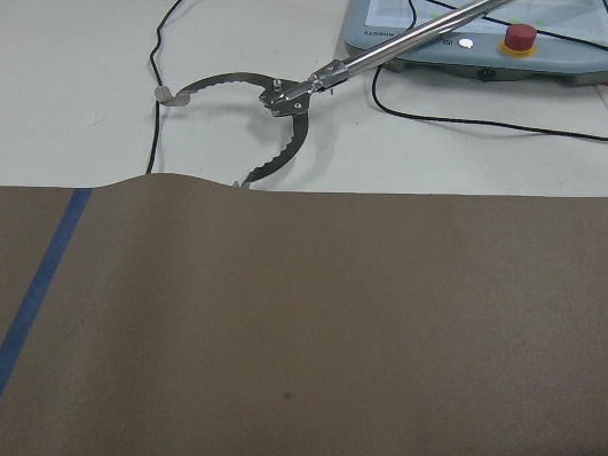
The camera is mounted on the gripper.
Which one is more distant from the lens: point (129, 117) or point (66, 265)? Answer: point (129, 117)
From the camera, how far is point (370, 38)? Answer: 21.9 inches
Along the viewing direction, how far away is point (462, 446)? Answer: 7.9 inches
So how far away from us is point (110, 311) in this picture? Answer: 9.6 inches
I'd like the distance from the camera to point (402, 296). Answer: 9.7 inches
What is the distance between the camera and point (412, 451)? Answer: 7.8 inches
